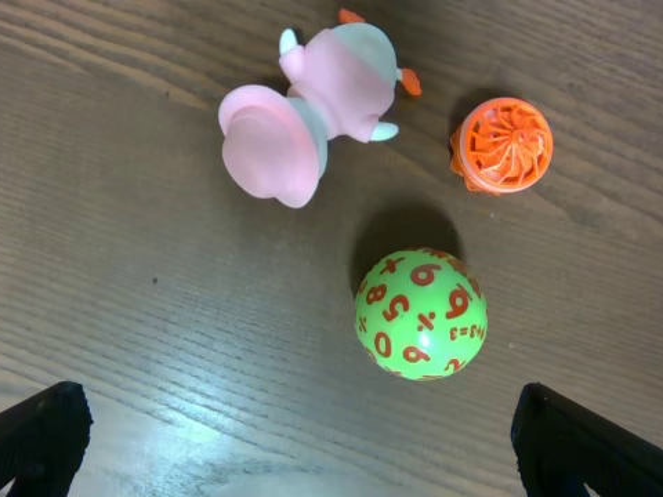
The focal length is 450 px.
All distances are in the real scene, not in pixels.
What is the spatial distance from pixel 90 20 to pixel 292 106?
14.4 cm

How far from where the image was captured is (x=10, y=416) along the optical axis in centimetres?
7.1

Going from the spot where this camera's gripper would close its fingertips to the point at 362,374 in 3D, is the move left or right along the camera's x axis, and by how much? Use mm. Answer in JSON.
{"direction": "right", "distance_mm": 27}

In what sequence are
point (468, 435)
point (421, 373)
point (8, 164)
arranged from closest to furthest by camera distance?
point (421, 373)
point (8, 164)
point (468, 435)

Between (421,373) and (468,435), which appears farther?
(468,435)

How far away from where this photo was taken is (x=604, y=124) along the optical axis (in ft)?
0.943

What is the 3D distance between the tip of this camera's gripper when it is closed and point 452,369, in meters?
0.140

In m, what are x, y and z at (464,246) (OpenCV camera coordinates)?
(0.079, -0.001, 0.276)

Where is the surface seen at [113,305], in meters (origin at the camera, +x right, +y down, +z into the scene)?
(-0.126, 0.033, 0.248)

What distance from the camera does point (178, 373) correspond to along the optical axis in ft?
0.830

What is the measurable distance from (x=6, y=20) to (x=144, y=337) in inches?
7.86

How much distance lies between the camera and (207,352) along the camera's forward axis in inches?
10.05

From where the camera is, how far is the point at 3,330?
9.42 inches

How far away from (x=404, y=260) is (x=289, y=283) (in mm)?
74

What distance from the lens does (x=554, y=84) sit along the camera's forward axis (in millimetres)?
283

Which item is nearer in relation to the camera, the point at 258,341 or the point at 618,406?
the point at 258,341

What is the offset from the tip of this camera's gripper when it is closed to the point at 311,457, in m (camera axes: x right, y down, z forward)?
(-0.003, 0.089, 0.168)

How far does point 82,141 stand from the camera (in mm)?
246

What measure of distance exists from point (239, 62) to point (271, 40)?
0.075ft

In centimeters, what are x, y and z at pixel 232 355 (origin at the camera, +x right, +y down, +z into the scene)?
(-5.8, 6.2, 25.7)

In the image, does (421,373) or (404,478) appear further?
(404,478)

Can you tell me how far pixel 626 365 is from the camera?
0.950 ft

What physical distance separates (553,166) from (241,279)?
0.657ft

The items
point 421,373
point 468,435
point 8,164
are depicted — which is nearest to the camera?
point 421,373

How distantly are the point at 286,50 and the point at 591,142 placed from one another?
0.634 ft

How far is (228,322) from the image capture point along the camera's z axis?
257mm

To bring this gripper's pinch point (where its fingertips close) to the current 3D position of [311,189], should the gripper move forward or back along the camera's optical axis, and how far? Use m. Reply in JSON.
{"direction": "forward", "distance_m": 0.126}
